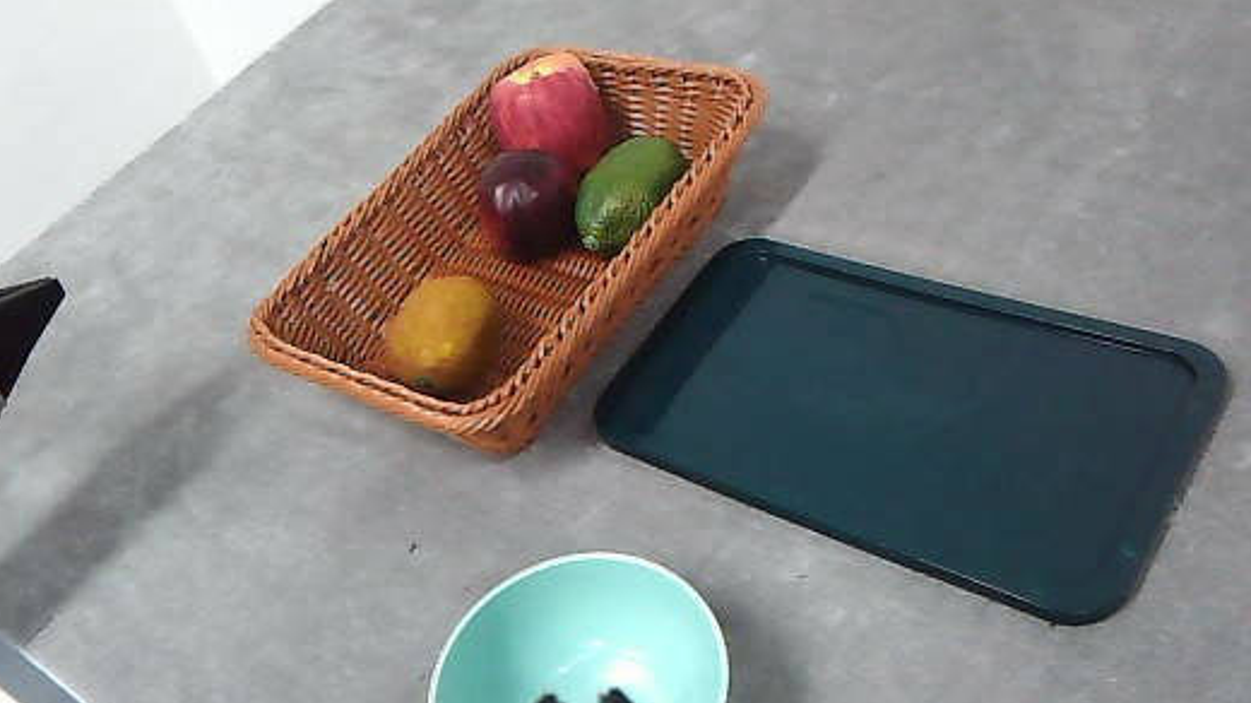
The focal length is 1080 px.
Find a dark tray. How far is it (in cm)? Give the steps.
Position in the image: (1004, 446)
Opposite edges: (671, 309), (1174, 501)
Apparent size = sqrt((1174 - 671)^2 + (501 - 309)^2) = 538 px
True size ≈ 26.6 cm
Distance from the camera = focal length * true size / apparent size = 1080 * 26.6 / 538 = 53.4 cm
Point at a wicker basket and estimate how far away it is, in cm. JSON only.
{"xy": [313, 328], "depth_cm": 61.7}
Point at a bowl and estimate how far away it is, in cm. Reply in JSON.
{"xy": [583, 627], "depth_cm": 46.9}
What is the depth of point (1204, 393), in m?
0.484
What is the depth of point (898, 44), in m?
0.712
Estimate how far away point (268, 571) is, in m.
0.563
